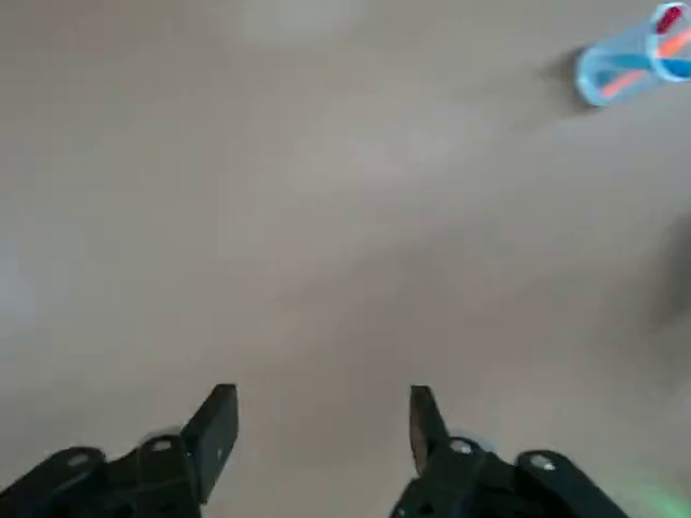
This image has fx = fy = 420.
Q1. The surface at [136, 283] or the surface at [650, 139], farther from camera?
A1. My answer is the surface at [650, 139].

Q2. Next, the distance between the surface at [626, 87] and the surface at [552, 53]. Measure in inches.
A2. Roughly 4.4 inches in a straight line.

Q3. How far back from the lens is the surface at [626, 87], in inches?
A3. Somewhere near 21.8 inches.

Q4. How far would I have to move to get from the surface at [180, 200] to the surface at [270, 338] in a straight line, in inches?
A4. roughly 6.6 inches

